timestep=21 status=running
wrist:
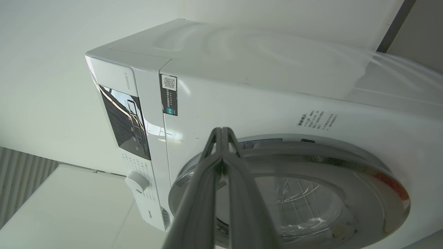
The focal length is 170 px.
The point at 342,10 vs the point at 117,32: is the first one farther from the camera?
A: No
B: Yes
A
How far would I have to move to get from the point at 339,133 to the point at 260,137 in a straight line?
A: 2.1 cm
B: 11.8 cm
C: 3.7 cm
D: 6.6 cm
B
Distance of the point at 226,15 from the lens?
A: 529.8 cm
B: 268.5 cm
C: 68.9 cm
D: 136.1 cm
C
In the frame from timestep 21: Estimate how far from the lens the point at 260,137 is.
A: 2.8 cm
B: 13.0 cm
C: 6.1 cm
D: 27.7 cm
D
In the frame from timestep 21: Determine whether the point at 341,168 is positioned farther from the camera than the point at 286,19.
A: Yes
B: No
B
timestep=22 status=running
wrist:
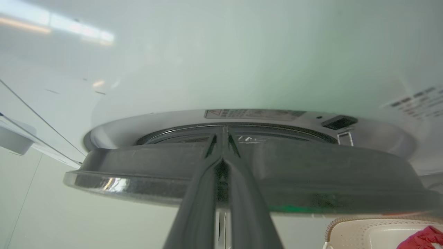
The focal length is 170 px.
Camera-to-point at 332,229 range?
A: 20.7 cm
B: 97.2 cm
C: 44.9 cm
C
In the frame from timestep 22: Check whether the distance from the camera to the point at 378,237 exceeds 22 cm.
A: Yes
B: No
A
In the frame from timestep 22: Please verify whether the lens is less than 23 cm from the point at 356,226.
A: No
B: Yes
A
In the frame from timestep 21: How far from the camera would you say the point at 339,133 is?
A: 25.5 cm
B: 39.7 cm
A
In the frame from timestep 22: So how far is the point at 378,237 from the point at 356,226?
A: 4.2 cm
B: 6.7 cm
B
